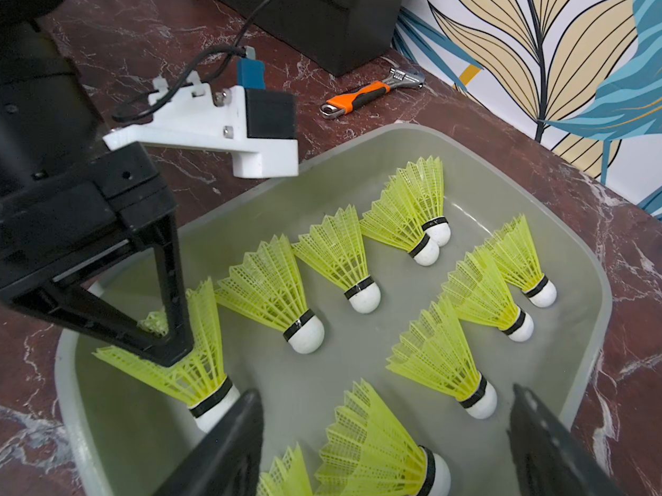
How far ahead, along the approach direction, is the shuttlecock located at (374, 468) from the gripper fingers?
Looks like 5.2 cm.

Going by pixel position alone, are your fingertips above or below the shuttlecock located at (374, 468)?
The fingertips appear above the shuttlecock located at (374, 468) in the image.

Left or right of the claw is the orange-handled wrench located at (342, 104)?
It's left for the orange-handled wrench located at (342, 104).

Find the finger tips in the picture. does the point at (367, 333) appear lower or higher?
In the picture, the point at (367, 333) appears higher than the finger tips.

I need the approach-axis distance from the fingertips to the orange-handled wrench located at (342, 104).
Estimated 40.8 cm.

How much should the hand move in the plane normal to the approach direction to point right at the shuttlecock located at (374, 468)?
Go 0.7 cm left and 12.2 cm down.

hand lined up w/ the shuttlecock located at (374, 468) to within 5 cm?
no

